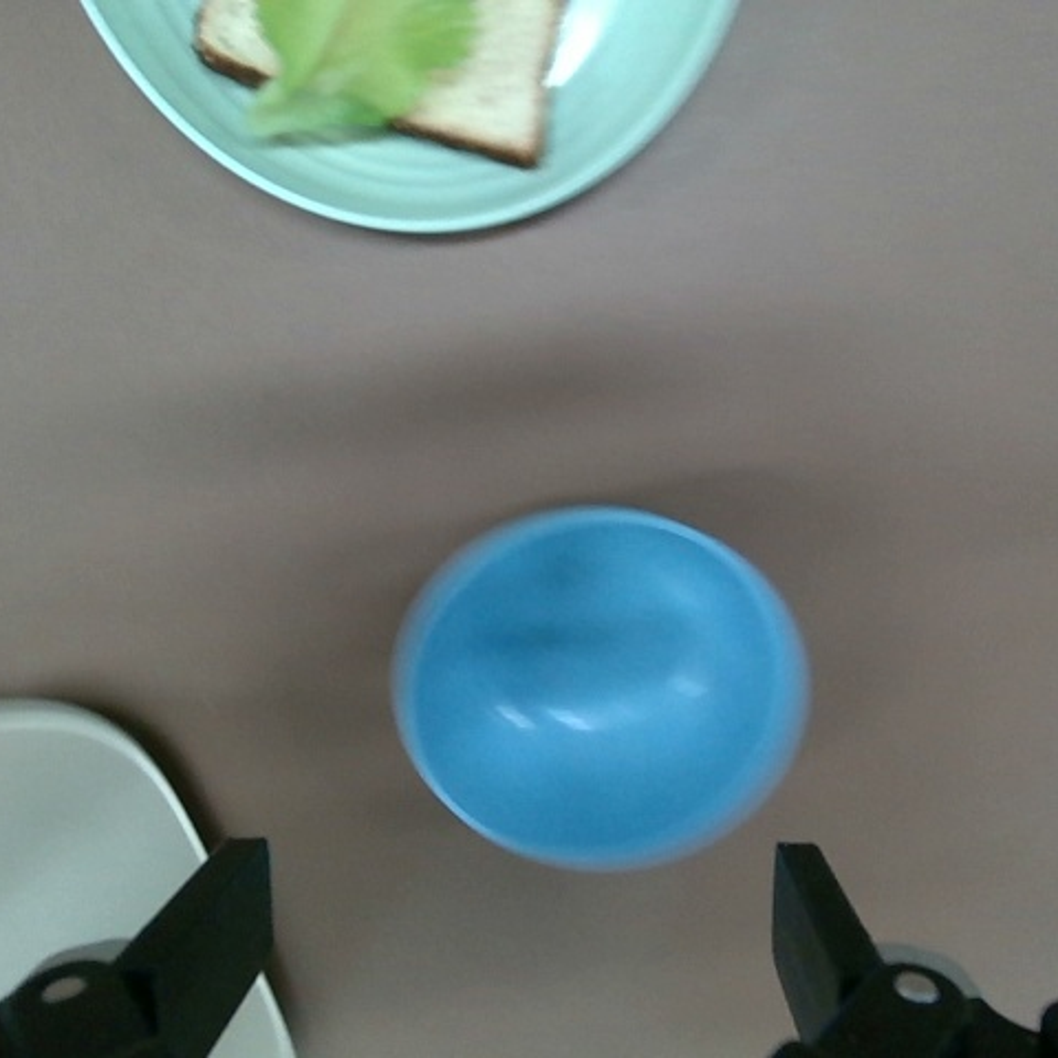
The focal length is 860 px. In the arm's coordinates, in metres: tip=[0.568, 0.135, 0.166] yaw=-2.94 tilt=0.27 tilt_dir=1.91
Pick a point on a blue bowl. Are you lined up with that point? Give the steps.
Blue bowl: at (600, 677)
Spot straight below the gripper: (532, 571)
Gap right in the picture ≈ 0.024 m
Gap up in the picture ≈ -0.051 m
Picture right, in the arm's axes = (cos(yaw), sin(yaw)) = (cos(-2.94), sin(-2.94)) = (-0.980, -0.200)
Picture up, in the arm's axes = (-sin(yaw), cos(yaw)) = (0.200, -0.980)
Move = gap right × picture right + gap up × picture up = 0.024 × (-0.980, -0.200) + (-0.051) × (0.200, -0.980) = (-0.034, 0.045) m
Target = tip + move = (0.568, 0.135) + (-0.034, 0.045) = (0.534, 0.180) m
Length of the move = √((-0.034)² + 0.045²) = 0.056 m
Lined up (within 0.02 m)? 0.056 ≥ 0.02, so no
